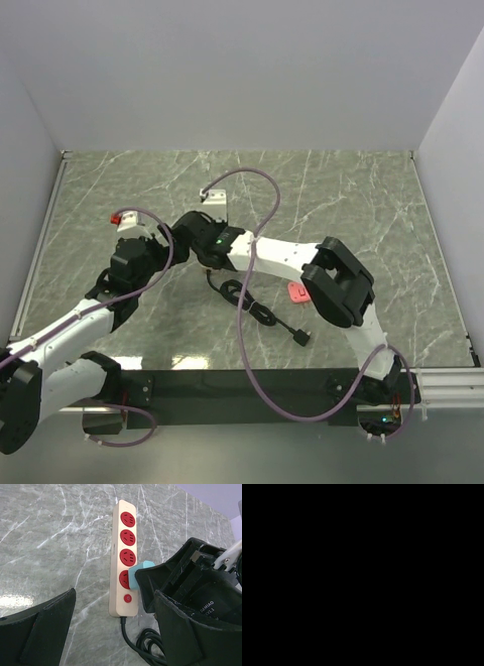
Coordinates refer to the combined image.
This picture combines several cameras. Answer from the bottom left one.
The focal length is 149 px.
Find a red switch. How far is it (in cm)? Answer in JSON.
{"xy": [128, 598], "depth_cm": 26.4}
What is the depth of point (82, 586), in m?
0.259
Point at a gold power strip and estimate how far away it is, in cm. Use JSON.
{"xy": [124, 556], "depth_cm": 28.4}
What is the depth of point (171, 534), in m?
0.435
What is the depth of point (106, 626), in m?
0.262
